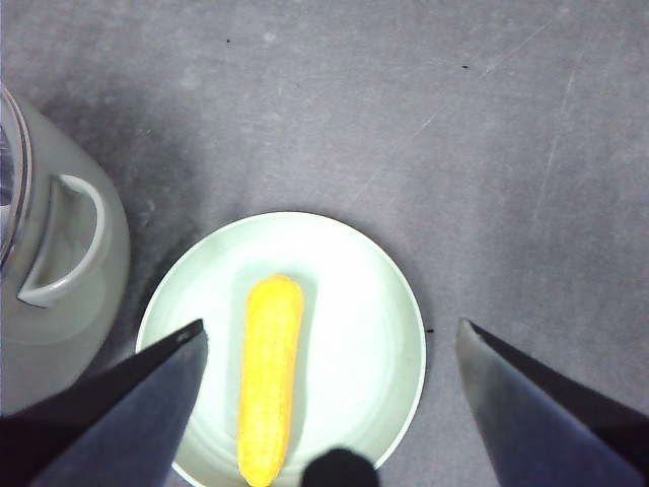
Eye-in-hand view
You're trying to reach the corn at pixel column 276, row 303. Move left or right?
Left, I think.
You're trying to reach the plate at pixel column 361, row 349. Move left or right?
Right, I think.
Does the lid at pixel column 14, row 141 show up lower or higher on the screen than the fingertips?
The lid at pixel column 14, row 141 is higher in the frame.
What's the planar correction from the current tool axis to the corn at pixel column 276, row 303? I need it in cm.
Shift 3.8 centimetres left and 8.0 centimetres down.
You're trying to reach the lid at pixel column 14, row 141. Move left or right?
Left, I think.
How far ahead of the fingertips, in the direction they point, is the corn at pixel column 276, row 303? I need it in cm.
16.0 centimetres more.
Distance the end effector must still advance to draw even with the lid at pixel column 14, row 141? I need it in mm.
Still 145 millimetres.
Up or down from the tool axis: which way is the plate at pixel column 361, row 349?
It's down.
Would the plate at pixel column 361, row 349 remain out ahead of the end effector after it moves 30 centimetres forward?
Nope
